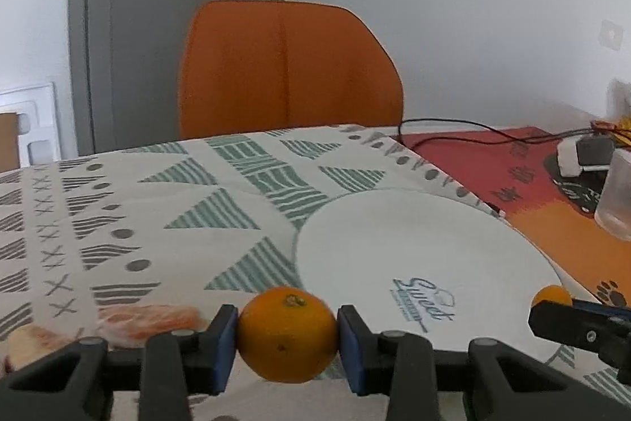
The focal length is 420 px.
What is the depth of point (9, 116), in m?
1.27
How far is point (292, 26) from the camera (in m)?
0.78
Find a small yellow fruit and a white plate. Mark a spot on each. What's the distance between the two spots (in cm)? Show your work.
Small yellow fruit: pixel (286, 328), depth ~ 12.9 cm
White plate: pixel (433, 267), depth ~ 32.5 cm
Difference across the image ~ 11.7 cm
Depth difference = 32.5 - 12.9 = 19.6 cm
Total distance = sqrt(difference across the image**2 + depth difference**2) = sqrt(11.7**2 + 19.6**2) = 22.8 cm
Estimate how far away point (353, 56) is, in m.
0.82
